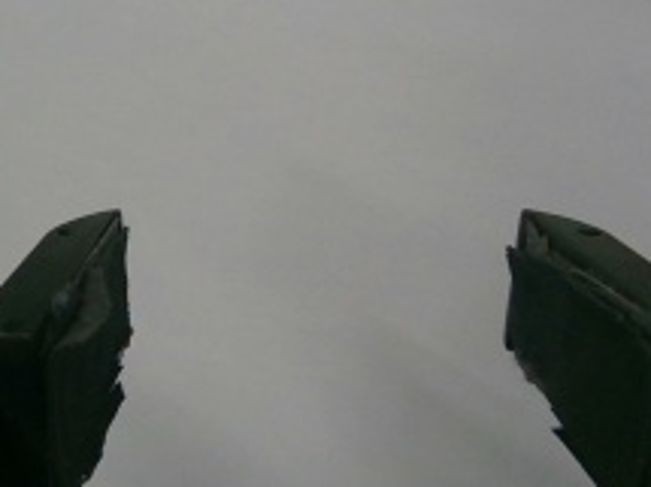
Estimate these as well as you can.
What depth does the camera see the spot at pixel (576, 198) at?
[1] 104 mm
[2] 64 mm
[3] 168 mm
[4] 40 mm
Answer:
3
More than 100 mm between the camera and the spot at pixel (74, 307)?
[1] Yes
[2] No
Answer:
2
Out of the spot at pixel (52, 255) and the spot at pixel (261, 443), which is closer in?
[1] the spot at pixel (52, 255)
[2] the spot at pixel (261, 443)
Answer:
1
